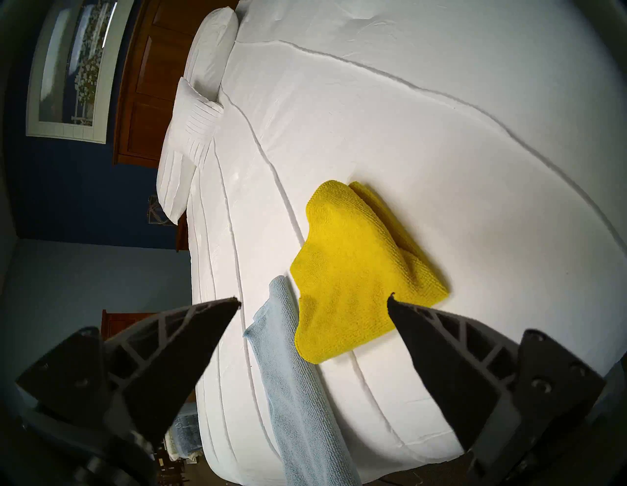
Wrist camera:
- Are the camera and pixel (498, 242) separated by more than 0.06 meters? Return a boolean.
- True
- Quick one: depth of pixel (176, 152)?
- Approx. 1.23 meters
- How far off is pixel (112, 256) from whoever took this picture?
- Approx. 2.27 meters
